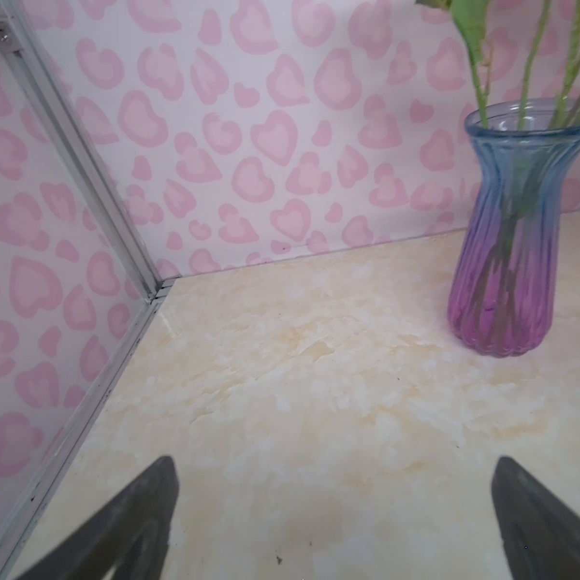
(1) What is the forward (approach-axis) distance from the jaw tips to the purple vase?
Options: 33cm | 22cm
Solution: 22cm
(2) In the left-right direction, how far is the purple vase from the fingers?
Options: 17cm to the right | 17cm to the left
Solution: 17cm to the right
